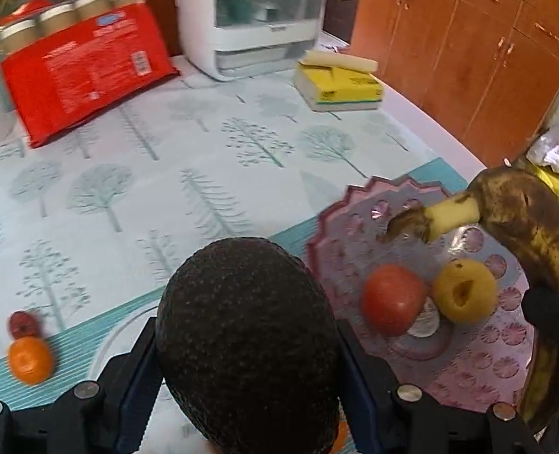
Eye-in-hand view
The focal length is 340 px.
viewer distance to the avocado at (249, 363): 7.5 cm.
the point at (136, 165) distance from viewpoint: 41.7 cm.
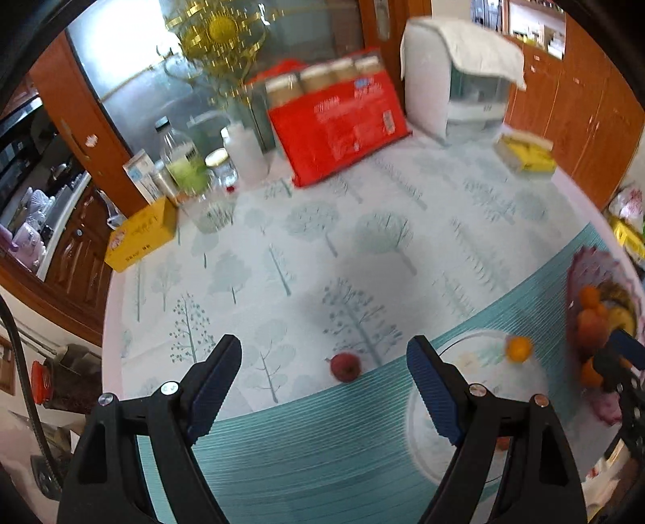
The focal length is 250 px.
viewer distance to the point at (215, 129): 39.9 cm.
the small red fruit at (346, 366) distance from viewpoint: 23.9 cm.
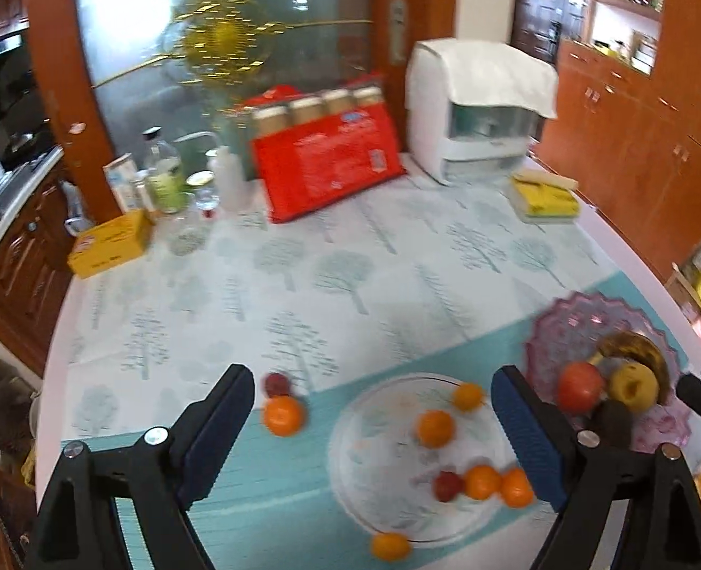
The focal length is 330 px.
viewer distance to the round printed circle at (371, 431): 33.2 cm.
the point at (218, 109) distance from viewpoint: 57.1 cm.
